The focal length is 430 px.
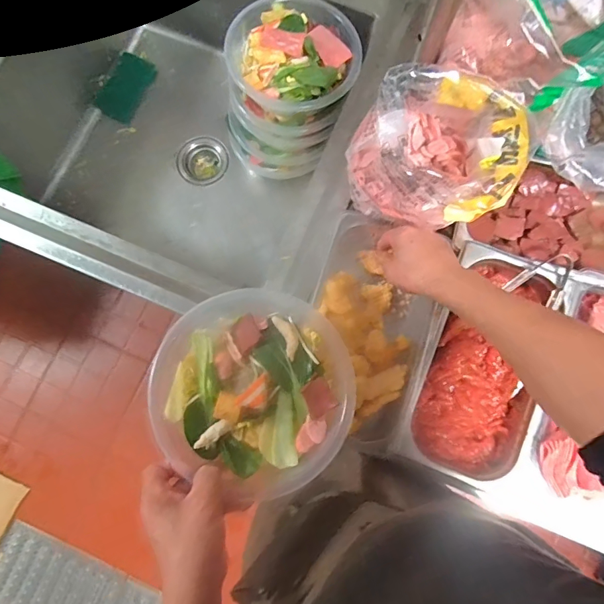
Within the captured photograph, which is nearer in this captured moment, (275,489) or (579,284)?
(275,489)

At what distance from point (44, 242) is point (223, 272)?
13.80 inches

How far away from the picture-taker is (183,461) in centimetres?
46.4

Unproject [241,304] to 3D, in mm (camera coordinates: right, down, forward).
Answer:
(-74, 3, 524)

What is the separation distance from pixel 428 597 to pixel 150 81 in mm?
1102

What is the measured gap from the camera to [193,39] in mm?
1004

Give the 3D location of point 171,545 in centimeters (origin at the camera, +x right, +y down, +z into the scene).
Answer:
(-11.5, 21.4, 37.6)

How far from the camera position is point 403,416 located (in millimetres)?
584

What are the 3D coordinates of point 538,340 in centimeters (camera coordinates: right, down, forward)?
(21.9, 3.6, 39.8)

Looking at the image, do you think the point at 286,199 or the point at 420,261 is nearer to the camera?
the point at 420,261

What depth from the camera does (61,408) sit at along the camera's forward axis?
147.7 centimetres

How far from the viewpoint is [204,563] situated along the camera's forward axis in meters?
0.379

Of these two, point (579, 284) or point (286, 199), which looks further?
point (286, 199)

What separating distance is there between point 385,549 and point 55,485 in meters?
1.477

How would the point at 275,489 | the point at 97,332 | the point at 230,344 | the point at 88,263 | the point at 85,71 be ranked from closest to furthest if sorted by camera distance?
the point at 275,489 → the point at 230,344 → the point at 88,263 → the point at 85,71 → the point at 97,332

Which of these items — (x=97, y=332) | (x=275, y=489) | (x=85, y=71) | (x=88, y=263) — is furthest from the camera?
(x=97, y=332)

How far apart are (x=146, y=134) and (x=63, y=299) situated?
68.9 centimetres

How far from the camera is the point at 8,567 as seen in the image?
132.6 cm

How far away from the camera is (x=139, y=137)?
3.352 feet

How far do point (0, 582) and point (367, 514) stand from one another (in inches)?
56.04

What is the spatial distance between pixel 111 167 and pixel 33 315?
70.6 cm

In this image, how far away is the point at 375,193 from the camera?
562 millimetres

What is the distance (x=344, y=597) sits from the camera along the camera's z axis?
29.4cm
